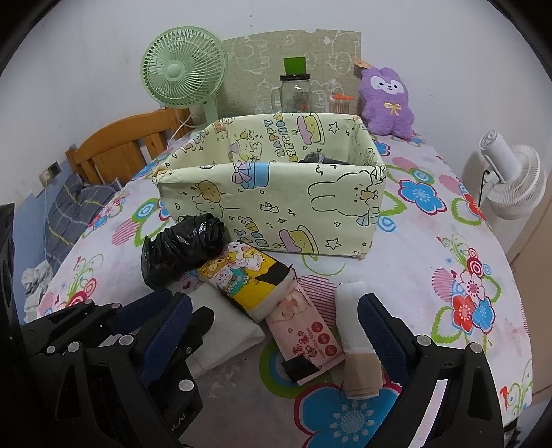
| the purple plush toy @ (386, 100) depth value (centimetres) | 38 |
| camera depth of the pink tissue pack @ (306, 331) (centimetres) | 15 |
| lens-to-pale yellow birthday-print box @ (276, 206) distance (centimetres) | 16 |
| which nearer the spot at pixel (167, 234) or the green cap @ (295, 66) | spot at pixel (167, 234) |
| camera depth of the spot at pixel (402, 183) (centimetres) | 28 |
